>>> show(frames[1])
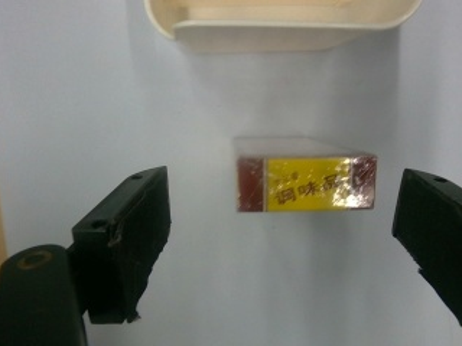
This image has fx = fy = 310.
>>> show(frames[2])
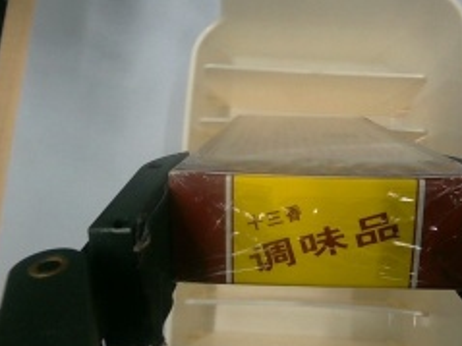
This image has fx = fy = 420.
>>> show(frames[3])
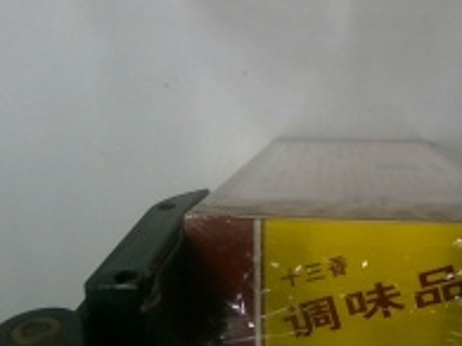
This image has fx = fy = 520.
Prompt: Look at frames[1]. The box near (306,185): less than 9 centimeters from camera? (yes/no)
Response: No.

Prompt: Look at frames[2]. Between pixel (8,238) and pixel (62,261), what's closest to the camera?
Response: pixel (62,261)

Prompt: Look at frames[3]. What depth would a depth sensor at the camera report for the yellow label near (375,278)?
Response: Estimated at 7.4 centimeters.

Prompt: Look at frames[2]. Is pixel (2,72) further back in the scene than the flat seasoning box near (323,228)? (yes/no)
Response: Yes.

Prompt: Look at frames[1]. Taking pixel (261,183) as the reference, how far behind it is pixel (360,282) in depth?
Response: 13.8 centimeters, approximately.

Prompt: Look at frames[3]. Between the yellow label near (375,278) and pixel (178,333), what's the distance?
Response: Around 3.1 centimeters, point to point.

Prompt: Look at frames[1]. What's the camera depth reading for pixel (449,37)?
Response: Its depth is about 23.7 centimeters.

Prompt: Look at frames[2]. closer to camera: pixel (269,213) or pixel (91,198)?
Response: That's pixel (269,213).

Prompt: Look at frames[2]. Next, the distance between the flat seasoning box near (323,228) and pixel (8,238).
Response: Around 27.4 centimeters.

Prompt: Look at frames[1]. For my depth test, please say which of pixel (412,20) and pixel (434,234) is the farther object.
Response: Pixel (412,20) is farther.

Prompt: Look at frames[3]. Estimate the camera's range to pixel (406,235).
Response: The camera is 7.2 centimeters from pixel (406,235).

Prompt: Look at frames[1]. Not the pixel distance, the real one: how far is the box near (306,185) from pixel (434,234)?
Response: My estimate is 5.7 centimeters.

